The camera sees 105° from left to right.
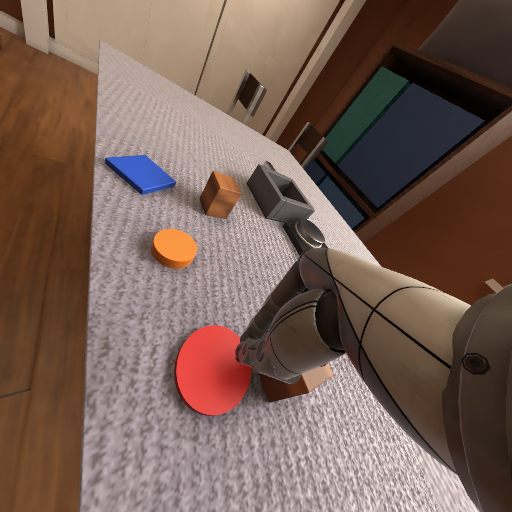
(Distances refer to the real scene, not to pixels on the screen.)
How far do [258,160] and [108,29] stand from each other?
8.089 ft

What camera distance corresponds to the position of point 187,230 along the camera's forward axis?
0.335 m

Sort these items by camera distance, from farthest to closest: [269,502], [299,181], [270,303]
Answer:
[299,181] → [269,502] → [270,303]

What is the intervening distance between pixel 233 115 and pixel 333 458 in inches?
136.64

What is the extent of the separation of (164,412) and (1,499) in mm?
777

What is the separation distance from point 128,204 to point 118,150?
144 millimetres

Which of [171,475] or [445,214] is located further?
[445,214]

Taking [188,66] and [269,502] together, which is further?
[188,66]

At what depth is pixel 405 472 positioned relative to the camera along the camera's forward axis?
283 mm

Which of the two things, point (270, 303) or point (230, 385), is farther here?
point (230, 385)

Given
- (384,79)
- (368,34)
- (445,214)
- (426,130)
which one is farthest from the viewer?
(368,34)

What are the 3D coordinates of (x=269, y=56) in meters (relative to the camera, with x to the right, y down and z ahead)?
(0.168, -2.480, 2.430)

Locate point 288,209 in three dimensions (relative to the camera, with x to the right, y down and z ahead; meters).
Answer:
(0.086, -0.124, 0.520)

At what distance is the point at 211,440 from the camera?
0.186 metres

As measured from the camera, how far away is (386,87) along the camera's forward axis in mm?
1559

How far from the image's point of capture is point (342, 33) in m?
2.423

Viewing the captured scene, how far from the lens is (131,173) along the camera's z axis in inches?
12.87

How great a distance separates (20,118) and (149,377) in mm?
1917

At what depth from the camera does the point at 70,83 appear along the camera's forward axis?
1681 millimetres

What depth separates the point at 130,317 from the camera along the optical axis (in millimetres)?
211

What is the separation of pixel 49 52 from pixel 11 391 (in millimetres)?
2819

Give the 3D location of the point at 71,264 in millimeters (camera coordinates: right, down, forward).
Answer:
(-823, 38, 872)

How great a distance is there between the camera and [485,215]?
200.5cm
